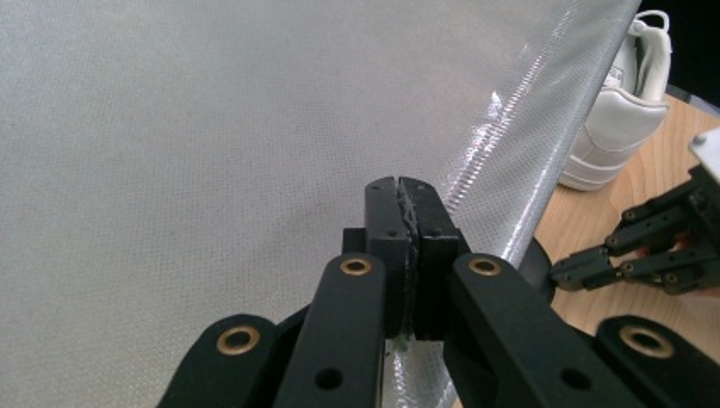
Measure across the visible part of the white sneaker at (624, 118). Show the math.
Real size ≈ 14.9 cm
Opposite edges: (590, 189), (666, 32)
Size in pixels = √((666 - 590)² + (189 - 32)²) = 174 px
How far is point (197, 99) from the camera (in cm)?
15.0
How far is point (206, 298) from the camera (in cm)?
10.2
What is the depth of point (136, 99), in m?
0.147
